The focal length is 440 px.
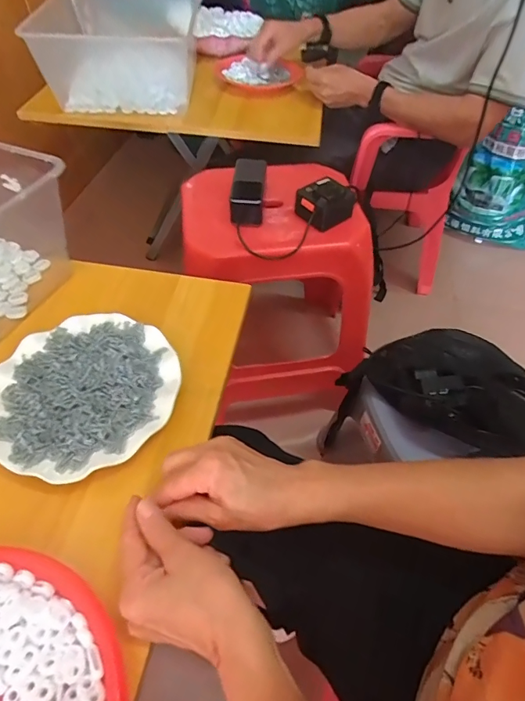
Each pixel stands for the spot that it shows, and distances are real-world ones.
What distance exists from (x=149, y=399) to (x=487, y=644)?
34.1 centimetres

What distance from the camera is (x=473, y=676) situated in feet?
0.97

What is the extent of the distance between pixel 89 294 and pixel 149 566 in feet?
1.13

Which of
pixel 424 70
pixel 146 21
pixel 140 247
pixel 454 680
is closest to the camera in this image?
pixel 454 680

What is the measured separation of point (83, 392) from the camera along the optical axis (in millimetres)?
452

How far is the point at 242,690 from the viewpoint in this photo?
0.28 meters

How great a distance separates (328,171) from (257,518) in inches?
25.70

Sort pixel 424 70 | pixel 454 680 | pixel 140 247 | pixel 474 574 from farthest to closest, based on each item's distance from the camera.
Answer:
pixel 140 247
pixel 424 70
pixel 474 574
pixel 454 680

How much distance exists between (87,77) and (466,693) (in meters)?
1.00

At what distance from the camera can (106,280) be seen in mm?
580

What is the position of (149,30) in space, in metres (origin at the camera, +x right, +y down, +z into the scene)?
(-0.267, -0.760, 1.011)

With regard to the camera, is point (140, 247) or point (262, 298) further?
point (140, 247)

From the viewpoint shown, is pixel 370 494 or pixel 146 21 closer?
pixel 370 494

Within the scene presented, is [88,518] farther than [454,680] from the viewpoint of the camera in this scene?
Yes

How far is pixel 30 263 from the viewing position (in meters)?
0.58

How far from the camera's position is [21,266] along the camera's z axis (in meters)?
0.57

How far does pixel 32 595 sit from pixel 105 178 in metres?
1.02

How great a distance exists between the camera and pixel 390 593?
1.431 ft

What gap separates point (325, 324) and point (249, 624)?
3.055 ft

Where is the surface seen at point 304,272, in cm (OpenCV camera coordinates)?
(7.1, -13.0, 70.6)

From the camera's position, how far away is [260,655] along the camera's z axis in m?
0.29

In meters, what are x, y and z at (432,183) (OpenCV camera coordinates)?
(0.486, -0.477, 1.193)

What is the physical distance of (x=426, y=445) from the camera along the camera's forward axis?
656 mm
